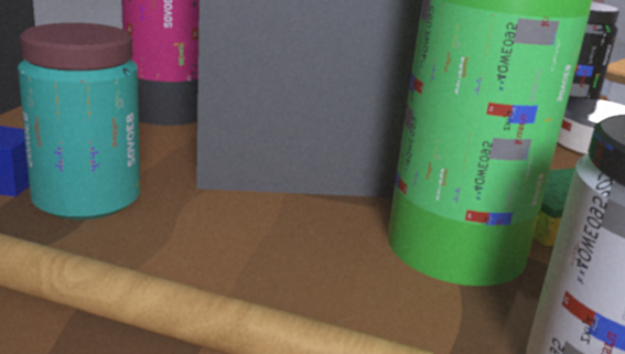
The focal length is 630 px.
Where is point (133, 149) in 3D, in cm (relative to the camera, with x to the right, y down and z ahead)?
(-11.2, -1.7, 39.8)

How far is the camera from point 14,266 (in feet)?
1.022

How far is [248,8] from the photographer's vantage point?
0.396 metres

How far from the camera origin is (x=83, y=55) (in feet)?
1.150

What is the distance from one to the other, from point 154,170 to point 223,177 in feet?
0.193

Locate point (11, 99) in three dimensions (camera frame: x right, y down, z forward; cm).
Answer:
(-44.3, -11.4, 93.7)

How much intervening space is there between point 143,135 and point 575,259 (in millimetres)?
374

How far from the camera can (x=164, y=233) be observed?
390 mm

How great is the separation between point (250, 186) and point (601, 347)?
26.0 centimetres

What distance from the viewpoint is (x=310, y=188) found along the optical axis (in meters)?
0.453

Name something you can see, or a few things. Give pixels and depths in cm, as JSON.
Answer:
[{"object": "jar", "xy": [81, 118], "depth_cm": 36.2}]

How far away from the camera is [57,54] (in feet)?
1.141

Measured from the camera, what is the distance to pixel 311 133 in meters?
0.436

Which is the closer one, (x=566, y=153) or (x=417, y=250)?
(x=417, y=250)

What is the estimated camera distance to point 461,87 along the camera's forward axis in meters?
0.323

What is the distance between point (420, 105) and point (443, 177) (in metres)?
0.041
